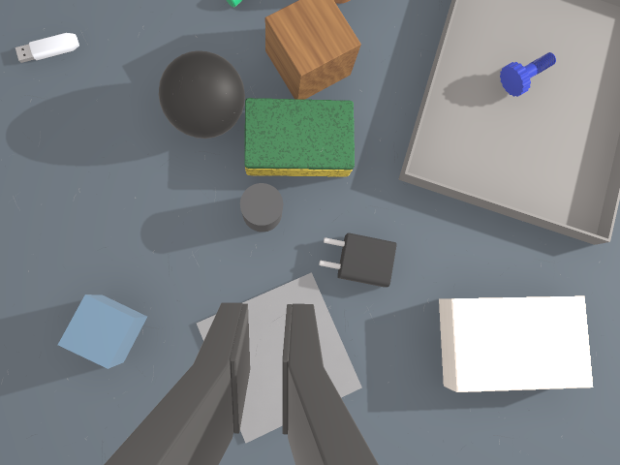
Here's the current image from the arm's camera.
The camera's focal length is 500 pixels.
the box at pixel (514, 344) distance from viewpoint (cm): 39
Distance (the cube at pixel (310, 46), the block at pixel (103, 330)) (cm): 26
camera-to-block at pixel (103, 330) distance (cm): 36
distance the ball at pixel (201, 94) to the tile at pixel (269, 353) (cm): 21
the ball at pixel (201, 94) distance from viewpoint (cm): 37
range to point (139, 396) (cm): 40
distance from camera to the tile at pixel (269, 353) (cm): 41
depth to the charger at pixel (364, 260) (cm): 41
